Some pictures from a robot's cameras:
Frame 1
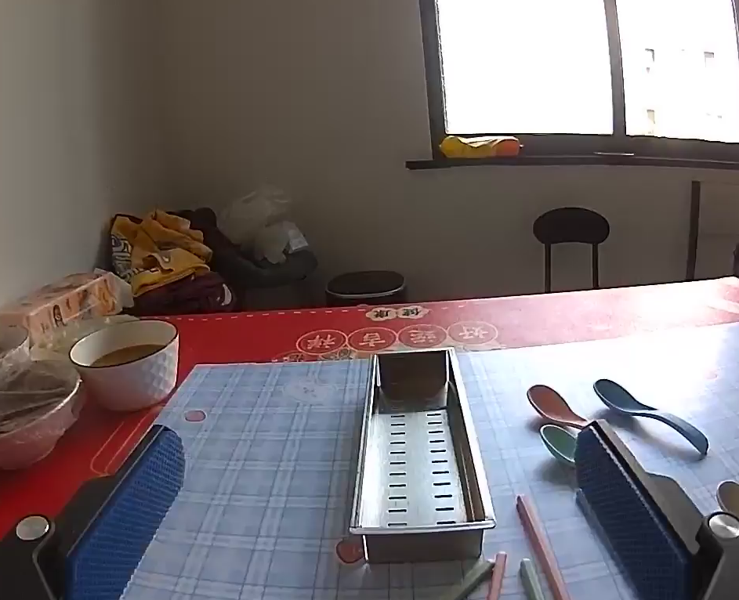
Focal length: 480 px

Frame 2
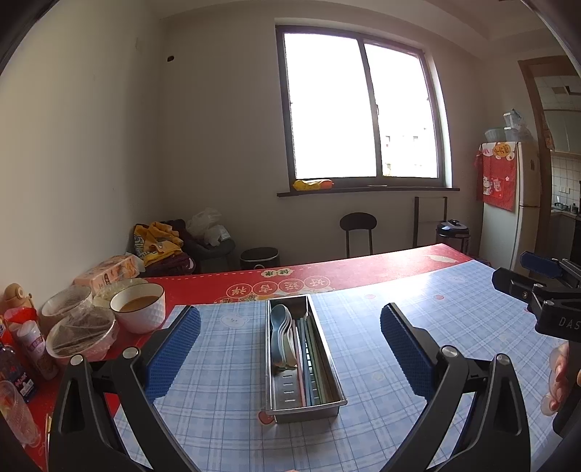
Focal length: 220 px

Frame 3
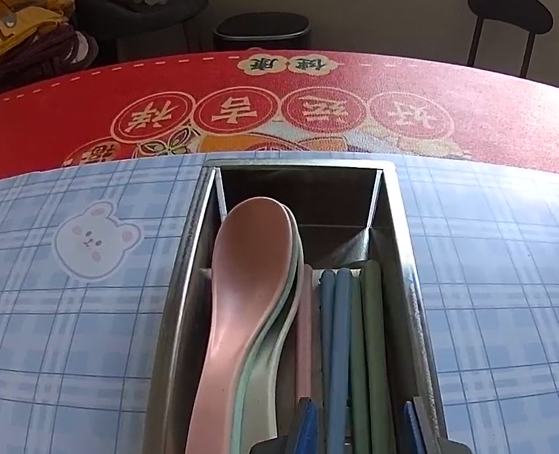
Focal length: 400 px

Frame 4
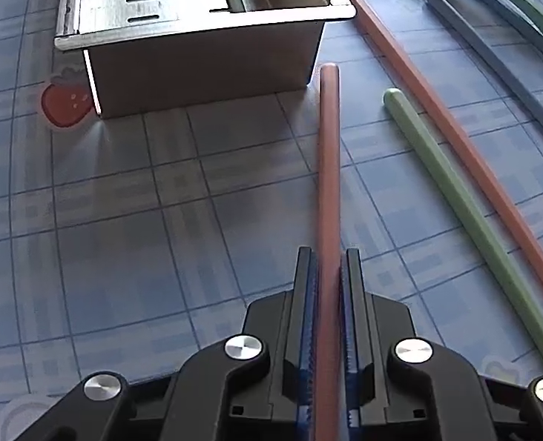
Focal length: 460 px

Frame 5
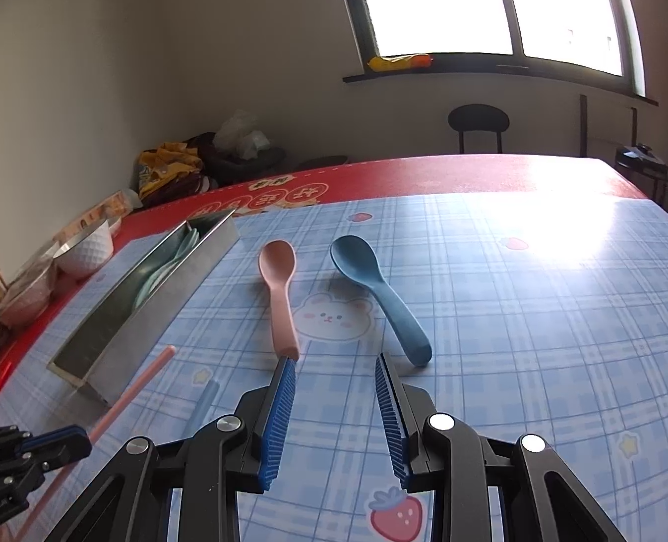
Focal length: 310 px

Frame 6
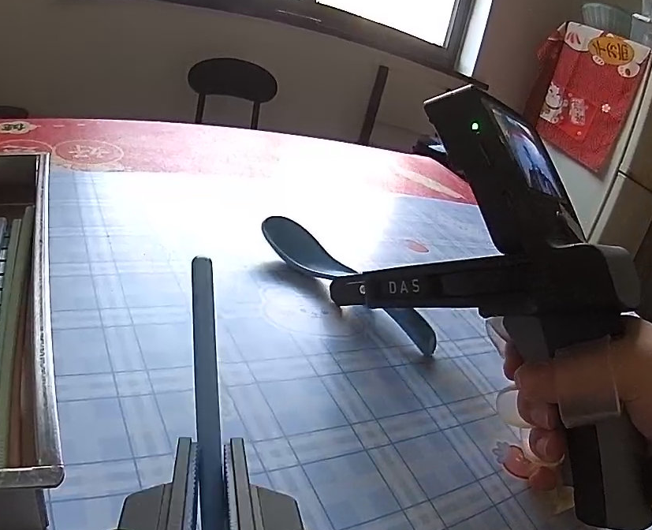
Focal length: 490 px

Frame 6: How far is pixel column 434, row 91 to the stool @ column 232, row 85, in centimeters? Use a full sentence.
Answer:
distance from pixel column 434, row 91 to the stool @ column 232, row 85 is roughly 82.2 centimeters
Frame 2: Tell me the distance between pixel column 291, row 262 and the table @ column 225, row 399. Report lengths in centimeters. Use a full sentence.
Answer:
The actual distance between pixel column 291, row 262 and the table @ column 225, row 399 is close to 124.0 centimeters.
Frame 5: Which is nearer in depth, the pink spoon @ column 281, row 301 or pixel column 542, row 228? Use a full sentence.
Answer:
Of the pink spoon @ column 281, row 301 and pixel column 542, row 228, nearest the camera position is the pink spoon @ column 281, row 301.
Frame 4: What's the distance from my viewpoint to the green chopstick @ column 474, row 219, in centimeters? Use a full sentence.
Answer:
From where the picture was taken, the green chopstick @ column 474, row 219 is about 14.5 centimeters away.
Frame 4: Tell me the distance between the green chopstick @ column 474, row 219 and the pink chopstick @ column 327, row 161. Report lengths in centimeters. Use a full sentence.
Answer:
The actual distance between the green chopstick @ column 474, row 219 and the pink chopstick @ column 327, row 161 is close to 5.4 centimeters.
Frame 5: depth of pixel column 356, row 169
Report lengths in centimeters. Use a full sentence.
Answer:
In camera coordinates, pixel column 356, row 169 has a depth of 54.2 centimeters.
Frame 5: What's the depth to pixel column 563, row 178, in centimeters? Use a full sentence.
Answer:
The distance between the lens and pixel column 563, row 178 is 36.9 centimeters.
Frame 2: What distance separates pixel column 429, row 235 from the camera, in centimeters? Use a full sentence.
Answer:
The distance between the lens and pixel column 429, row 235 is 157.2 centimeters.
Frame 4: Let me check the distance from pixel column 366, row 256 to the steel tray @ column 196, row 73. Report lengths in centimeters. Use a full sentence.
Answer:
The 3D distance between pixel column 366, row 256 and the steel tray @ column 196, row 73 comes to 8.2 centimeters.
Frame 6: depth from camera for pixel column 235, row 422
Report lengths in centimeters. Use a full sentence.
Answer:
From where the picture was taken, pixel column 235, row 422 is about 20.0 centimeters away.
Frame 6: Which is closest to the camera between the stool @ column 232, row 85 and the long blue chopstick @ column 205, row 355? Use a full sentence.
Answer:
Of the long blue chopstick @ column 205, row 355 and the stool @ column 232, row 85, the one nearer the lens is the long blue chopstick.
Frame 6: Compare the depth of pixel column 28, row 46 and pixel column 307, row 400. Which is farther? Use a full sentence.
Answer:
Of pixel column 28, row 46 and pixel column 307, row 400, the more remote from the camera is pixel column 28, row 46.
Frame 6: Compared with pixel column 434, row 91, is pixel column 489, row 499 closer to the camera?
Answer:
Yes.
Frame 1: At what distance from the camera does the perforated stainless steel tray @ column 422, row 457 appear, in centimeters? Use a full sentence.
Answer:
Measured from the camera, the perforated stainless steel tray @ column 422, row 457 is 42.3 centimeters away.
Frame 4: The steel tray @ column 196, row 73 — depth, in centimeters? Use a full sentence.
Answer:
The steel tray @ column 196, row 73 has a depth from the camera of 14.7 centimeters.
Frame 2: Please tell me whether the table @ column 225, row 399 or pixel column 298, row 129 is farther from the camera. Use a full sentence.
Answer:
Checking the table @ column 225, row 399 against pixel column 298, row 129, the farther from the camera turns out to be pixel column 298, row 129.
